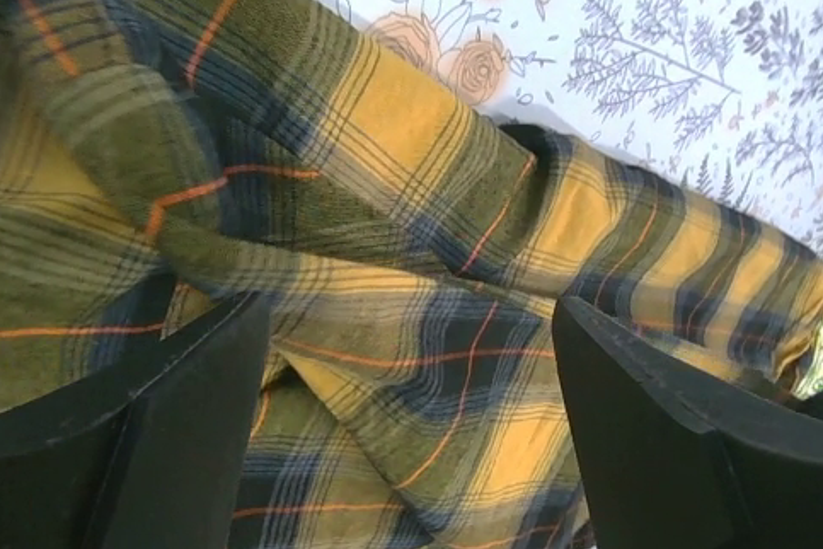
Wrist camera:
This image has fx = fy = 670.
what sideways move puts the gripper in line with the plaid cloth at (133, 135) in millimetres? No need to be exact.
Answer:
65 millimetres left
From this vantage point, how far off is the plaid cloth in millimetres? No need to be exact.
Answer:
~156 millimetres
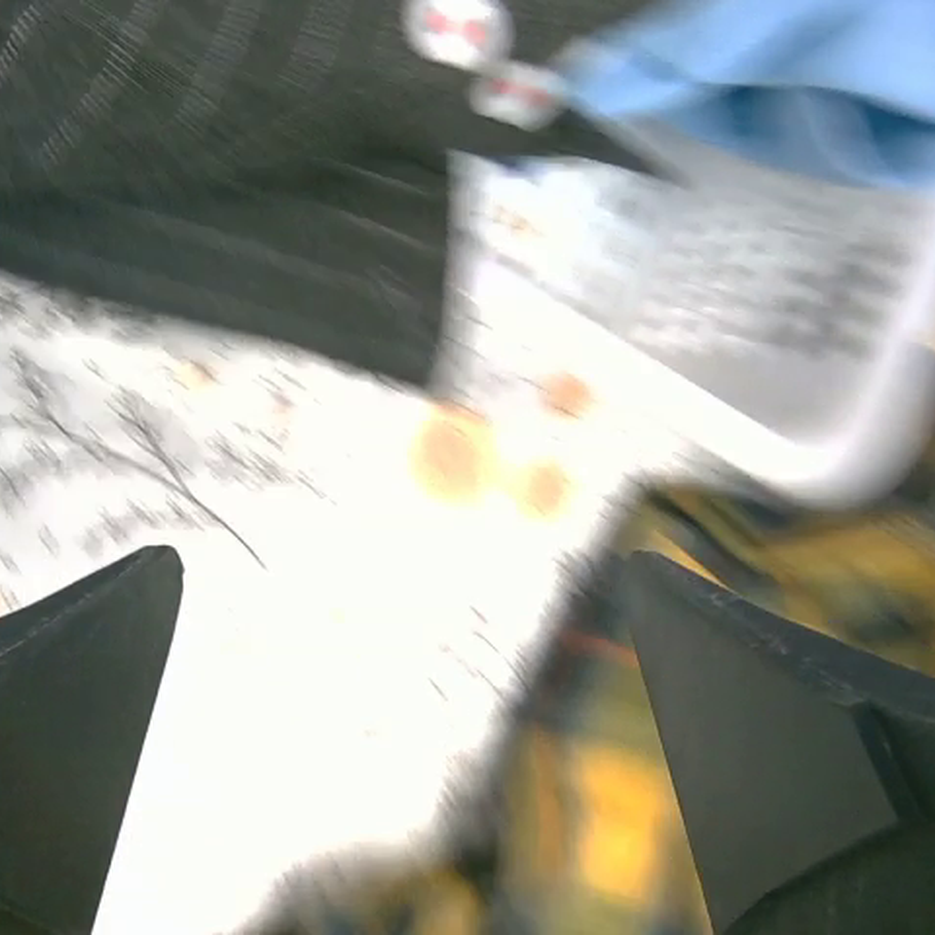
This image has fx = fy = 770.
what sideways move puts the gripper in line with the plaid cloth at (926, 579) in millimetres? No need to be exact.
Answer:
214 millimetres right
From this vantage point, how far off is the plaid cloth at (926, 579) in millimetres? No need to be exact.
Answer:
~310 millimetres
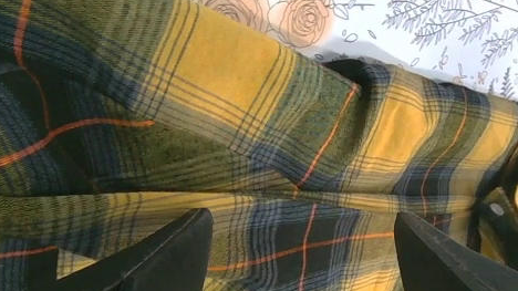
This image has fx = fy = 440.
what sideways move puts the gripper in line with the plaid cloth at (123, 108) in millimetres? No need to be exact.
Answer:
62 millimetres left
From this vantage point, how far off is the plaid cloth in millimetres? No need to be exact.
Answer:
~150 millimetres
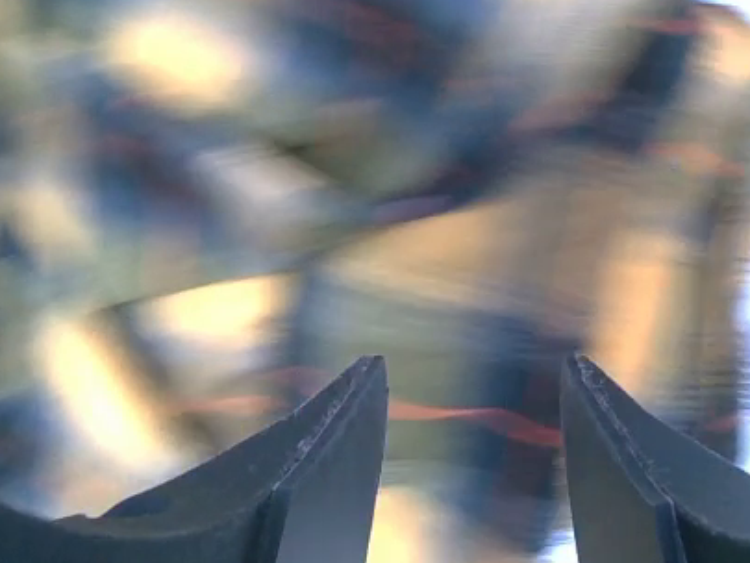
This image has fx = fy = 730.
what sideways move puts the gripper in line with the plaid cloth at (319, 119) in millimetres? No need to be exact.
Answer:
52 millimetres left
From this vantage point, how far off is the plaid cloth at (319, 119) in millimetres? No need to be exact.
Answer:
~241 millimetres
